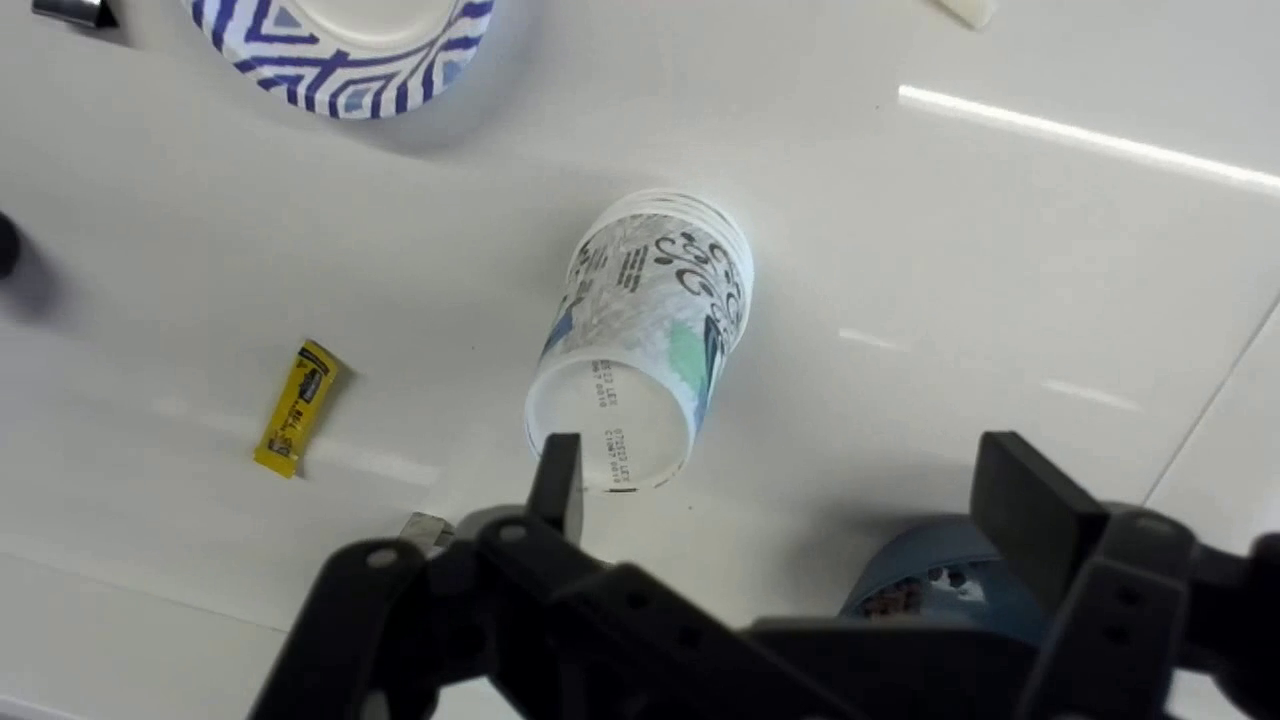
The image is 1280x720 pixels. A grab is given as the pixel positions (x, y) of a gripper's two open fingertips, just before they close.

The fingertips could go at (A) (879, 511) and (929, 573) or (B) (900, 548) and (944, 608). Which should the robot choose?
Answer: A

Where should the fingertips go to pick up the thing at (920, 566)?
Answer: [[868, 507], [924, 583]]

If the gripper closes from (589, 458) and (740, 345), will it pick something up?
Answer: Yes

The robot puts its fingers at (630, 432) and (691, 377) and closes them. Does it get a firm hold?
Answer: No

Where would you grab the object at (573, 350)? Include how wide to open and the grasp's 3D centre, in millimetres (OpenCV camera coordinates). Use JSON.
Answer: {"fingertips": [[526, 321], [733, 400]], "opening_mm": 83, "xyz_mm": [-6, -1, 276]}

